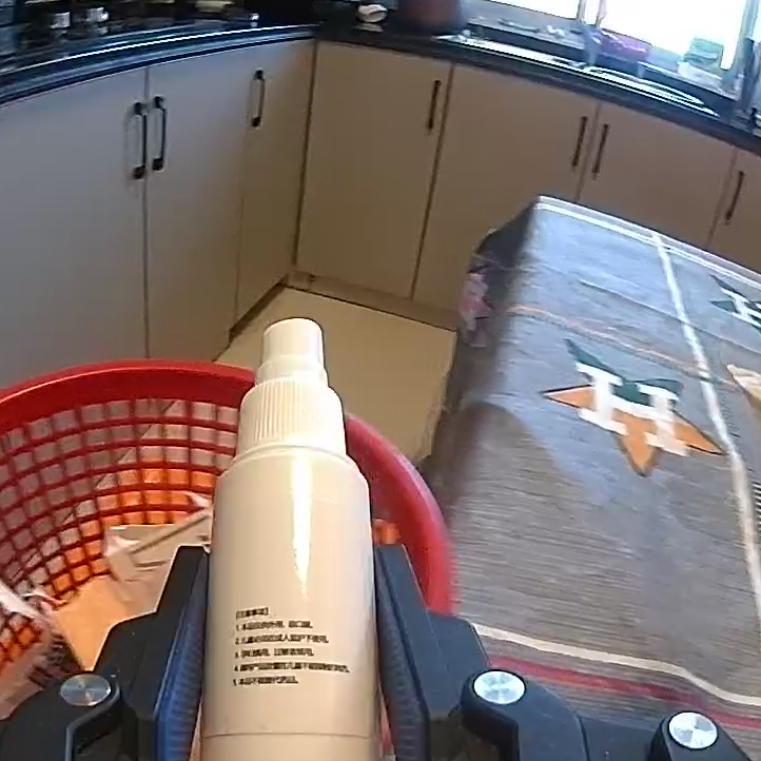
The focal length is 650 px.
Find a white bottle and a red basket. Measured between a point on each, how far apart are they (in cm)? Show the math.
White bottle: at (293, 635), depth ~ 9.5 cm
Red basket: at (18, 487), depth ~ 27.1 cm
Offset in the image plane ~ 12.3 cm
Depth offset = 27.1 - 9.5 = 17.6 cm
Straight-line distance = sqrt(offset in the image plane**2 + depth offset**2) = sqrt(12.3**2 + 17.6**2) = 21.5 cm
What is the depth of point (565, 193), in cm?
145.4
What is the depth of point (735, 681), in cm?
17.4
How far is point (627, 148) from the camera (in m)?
1.33
